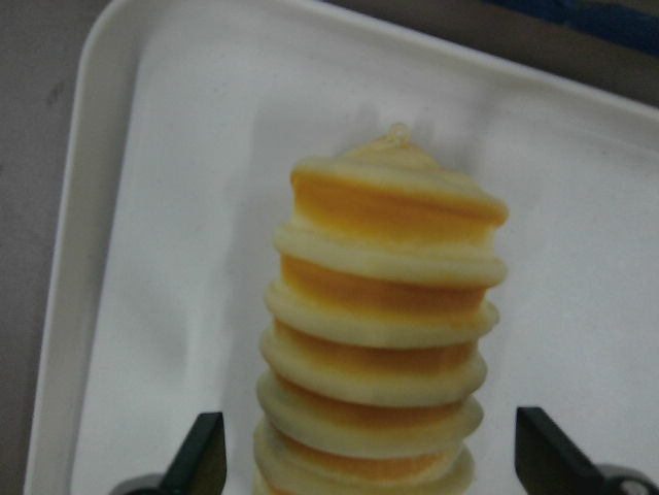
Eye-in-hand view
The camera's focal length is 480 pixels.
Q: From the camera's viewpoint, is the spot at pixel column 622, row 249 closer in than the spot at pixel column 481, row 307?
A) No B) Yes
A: A) No
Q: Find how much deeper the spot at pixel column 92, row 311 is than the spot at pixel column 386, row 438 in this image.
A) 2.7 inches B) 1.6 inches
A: B) 1.6 inches
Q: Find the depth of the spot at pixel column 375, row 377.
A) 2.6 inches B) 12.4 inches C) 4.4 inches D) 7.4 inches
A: C) 4.4 inches
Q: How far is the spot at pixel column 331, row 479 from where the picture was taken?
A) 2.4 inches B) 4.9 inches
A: B) 4.9 inches
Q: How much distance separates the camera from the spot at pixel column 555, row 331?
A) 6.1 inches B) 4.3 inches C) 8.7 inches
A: A) 6.1 inches
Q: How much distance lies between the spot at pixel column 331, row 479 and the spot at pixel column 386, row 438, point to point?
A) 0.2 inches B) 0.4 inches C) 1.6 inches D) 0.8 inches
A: D) 0.8 inches
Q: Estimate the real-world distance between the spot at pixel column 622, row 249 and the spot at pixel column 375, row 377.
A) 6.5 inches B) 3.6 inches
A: B) 3.6 inches
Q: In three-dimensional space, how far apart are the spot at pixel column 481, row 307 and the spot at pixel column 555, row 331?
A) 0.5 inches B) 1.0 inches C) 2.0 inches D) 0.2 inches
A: C) 2.0 inches
